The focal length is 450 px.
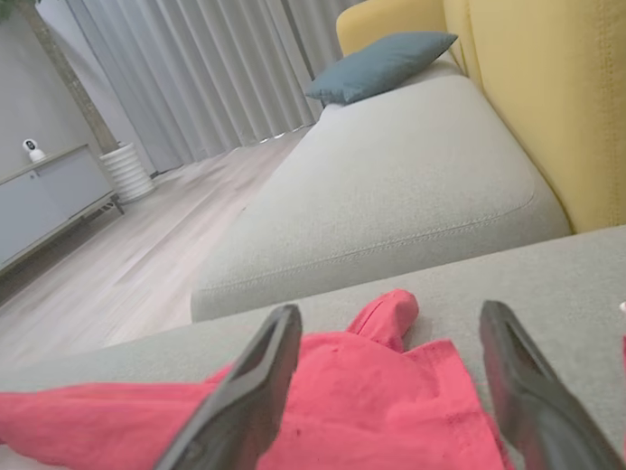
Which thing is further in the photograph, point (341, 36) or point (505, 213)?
point (341, 36)

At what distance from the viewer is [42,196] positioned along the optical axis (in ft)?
8.898

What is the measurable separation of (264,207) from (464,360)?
0.594m

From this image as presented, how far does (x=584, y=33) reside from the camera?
0.410 meters

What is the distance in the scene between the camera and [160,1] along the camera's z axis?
3712 millimetres

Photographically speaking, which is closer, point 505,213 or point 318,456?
point 318,456

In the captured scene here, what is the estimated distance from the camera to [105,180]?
3.172m

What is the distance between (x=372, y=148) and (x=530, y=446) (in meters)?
0.841

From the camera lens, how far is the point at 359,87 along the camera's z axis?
1.575m

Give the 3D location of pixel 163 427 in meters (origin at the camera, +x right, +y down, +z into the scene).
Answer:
(-0.073, 0.095, 0.224)

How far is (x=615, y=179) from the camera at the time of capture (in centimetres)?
43.9

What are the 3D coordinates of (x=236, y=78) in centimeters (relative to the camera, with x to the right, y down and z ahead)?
(-59.1, -123.8, 382.7)

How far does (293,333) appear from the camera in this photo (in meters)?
0.100

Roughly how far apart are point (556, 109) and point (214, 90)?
3703 millimetres

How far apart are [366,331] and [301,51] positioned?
11.985ft

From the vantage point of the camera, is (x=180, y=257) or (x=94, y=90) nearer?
(x=180, y=257)

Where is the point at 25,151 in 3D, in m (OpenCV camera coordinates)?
(-1.739, -0.499, 3.053)

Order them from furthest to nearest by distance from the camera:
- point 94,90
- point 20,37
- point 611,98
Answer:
point 94,90 → point 20,37 → point 611,98

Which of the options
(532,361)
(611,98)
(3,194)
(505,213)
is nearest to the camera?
(532,361)

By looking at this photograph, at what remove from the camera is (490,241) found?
0.532m

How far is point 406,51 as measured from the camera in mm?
1608

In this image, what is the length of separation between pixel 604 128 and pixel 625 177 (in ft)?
0.186

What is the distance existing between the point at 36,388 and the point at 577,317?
53.4cm
